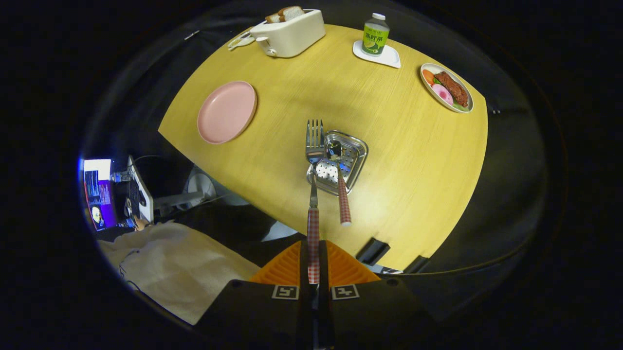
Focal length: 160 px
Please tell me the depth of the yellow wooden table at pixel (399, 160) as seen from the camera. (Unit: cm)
31.5
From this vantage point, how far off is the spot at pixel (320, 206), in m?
0.345
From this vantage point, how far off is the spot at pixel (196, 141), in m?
0.378
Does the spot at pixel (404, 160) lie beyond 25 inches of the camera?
No.
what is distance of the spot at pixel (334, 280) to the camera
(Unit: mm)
79
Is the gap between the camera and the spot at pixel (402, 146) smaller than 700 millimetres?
Yes.
